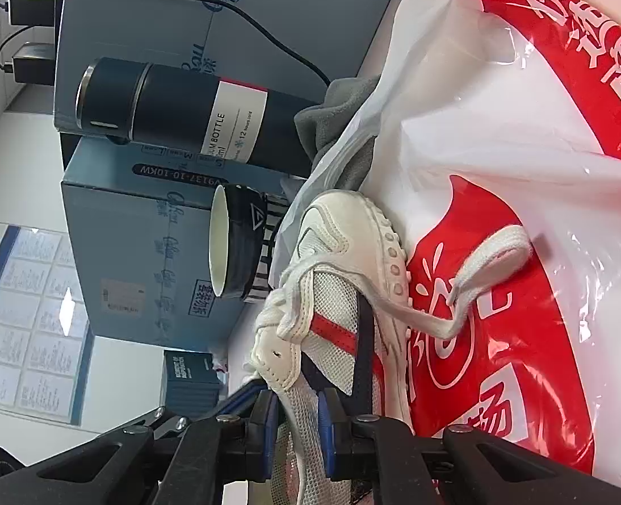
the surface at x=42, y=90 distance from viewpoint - 316.9 centimeters
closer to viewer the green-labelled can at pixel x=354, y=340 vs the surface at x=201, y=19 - not in view
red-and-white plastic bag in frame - yes
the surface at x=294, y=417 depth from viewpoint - 14.2 centimeters
